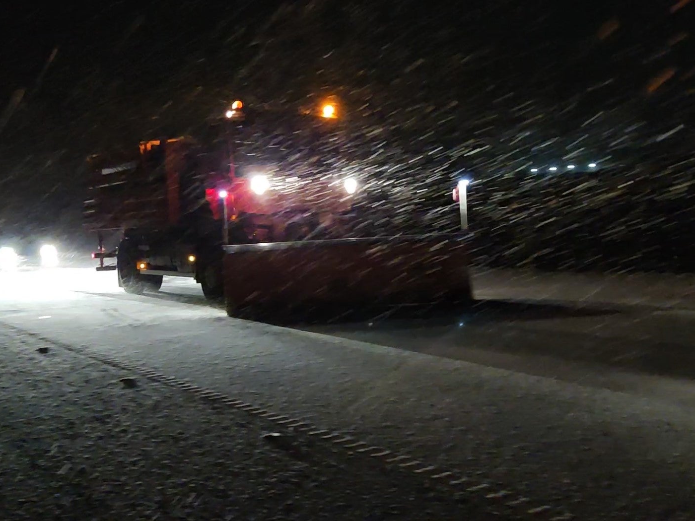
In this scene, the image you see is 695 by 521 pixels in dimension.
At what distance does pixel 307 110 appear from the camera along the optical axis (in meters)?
13.3

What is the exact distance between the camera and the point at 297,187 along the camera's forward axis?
13727 millimetres

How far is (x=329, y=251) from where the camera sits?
12131 mm

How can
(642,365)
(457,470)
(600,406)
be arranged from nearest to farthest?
1. (457,470)
2. (600,406)
3. (642,365)

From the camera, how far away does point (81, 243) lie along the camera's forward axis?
18.3 metres

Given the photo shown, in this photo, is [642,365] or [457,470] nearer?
[457,470]

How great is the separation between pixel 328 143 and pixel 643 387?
789 centimetres

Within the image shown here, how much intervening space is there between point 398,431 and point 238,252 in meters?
6.57

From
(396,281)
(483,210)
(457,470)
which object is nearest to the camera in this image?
(457,470)

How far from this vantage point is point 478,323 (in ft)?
35.4

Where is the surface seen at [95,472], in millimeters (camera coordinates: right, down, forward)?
(-1532, 1287, 4798)

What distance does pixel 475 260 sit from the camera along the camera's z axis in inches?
871

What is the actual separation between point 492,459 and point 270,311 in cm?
714

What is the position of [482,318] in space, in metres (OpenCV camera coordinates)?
(1.92, 0.82, 11.28)

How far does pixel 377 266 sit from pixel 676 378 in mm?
5928

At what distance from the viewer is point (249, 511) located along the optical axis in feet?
13.6

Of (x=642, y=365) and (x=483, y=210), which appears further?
(x=483, y=210)

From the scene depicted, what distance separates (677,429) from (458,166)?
556 inches

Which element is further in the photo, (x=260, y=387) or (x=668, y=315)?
(x=668, y=315)

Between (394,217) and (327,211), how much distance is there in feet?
4.41

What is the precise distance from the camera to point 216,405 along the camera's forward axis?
6.44 meters

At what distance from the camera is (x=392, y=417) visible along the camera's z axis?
235 inches

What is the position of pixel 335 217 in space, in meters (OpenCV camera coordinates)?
(-0.20, -0.74, 13.64)
